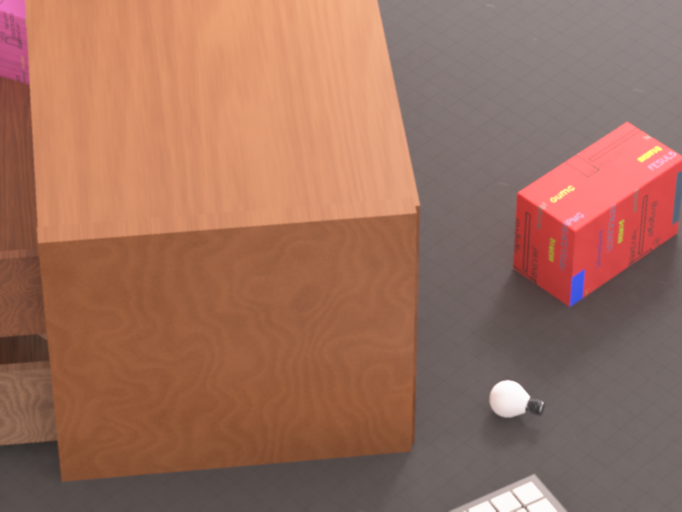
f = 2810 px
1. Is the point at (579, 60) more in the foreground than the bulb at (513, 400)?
no
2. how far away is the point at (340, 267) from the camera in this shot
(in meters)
1.97 m
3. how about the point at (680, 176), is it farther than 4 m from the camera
no
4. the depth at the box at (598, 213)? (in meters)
2.18 m
